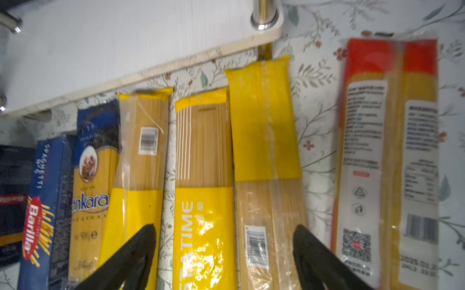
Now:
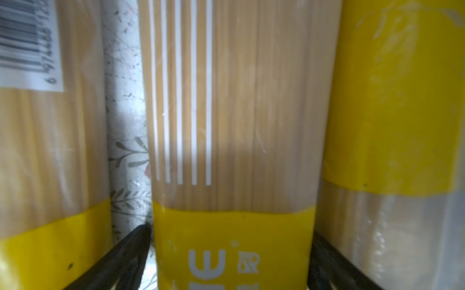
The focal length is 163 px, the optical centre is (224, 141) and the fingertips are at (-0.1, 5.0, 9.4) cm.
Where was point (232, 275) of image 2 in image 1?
[194, 211]
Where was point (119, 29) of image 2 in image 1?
[172, 136]
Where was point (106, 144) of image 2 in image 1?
[164, 171]
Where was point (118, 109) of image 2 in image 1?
[169, 160]
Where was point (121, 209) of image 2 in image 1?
[166, 198]
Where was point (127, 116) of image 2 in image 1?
[171, 162]
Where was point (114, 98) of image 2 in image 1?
[168, 156]
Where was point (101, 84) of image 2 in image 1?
[165, 152]
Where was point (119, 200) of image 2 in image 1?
[166, 194]
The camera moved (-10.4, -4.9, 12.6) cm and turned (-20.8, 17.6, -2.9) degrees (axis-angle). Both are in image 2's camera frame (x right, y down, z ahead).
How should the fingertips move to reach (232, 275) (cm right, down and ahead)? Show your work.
In image 1: (194, 211)
Lens distortion: small
Corrected for the turn = (194, 211) rotated by (20.8, -17.6, 2.9) degrees = (140, 149)
Disparity in y = 149 - 275 = -126 px
Pixels from centre = 149 - 141 = 8 px
Depth = (focal length × move down - pixels from centre × move ahead) / disparity = (163 × (-4.9) - 8 × 12.6) / (-126) = (-798.7 - 100.8) / (-126) = -899.5 / (-126) = 7.1 cm
Right of the camera ≈ 0.4 cm
Down from the camera ≈ 5.5 cm
Offset = (right, down, depth) - fingertips = (0.4, 5.5, 7.1) - (-0.1, 5.0, 9.4) = (0.5, 0.5, -2.3) cm
Between the fingers? yes
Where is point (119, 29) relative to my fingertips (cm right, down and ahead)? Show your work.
In image 1: (172, 136)
Lens distortion: small, but non-square pixels can throw off triangulation
Depth by eye ≈ 7.9 cm
Right of the camera ≈ -5.1 cm
Down from the camera ≈ -5.1 cm
Offset = (right, down, depth) - fingertips = (-5.1, -5.1, 7.9) - (-0.1, 5.0, 9.4) = (-5.0, -10.1, -1.5) cm
Between the fingers? no
